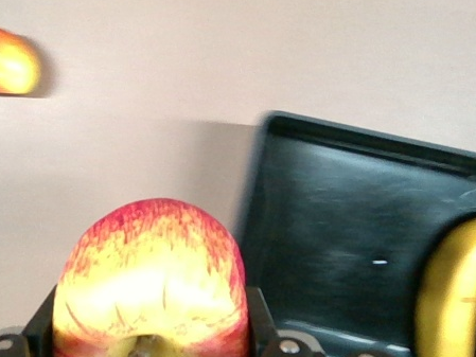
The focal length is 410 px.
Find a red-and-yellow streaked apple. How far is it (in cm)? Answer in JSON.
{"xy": [150, 296], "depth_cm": 11.9}
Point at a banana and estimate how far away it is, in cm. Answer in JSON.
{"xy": [466, 311], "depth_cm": 36.8}
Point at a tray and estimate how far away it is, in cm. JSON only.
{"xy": [338, 220], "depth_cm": 40.8}
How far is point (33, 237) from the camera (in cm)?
43.1
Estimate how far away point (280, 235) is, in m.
0.41
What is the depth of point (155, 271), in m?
0.12
